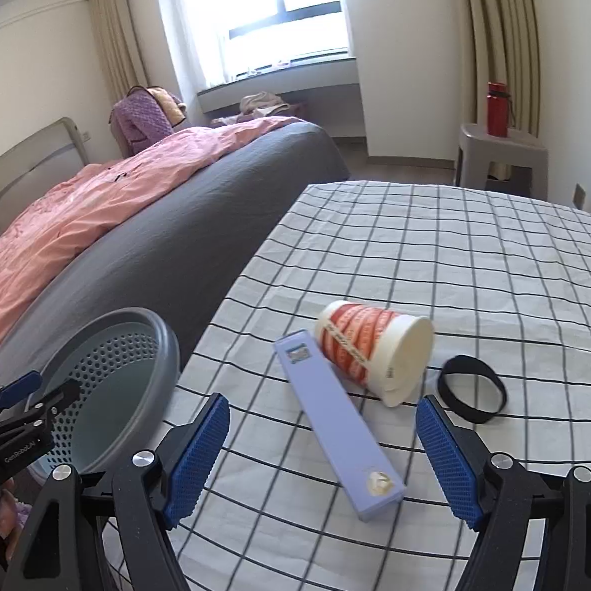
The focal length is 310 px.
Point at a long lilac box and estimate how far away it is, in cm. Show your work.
Location: (338, 429)
Edges: (315, 434), (356, 409)
Span in the image = √((356 - 315)² + (434 - 409)²) = 48 px
Physical span ≈ 3.1 cm
Depth = focal length · physical span / span in the image = 310 · 3.1 / 48 = 20.0 cm
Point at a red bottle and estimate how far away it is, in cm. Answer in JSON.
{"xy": [497, 108], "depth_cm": 66.7}
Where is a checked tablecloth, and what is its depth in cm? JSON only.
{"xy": [524, 264], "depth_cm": 32.7}
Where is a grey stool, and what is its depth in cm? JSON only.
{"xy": [499, 154], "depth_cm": 70.2}
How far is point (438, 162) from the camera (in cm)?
166.3
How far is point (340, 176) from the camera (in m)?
1.159
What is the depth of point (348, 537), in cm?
16.8
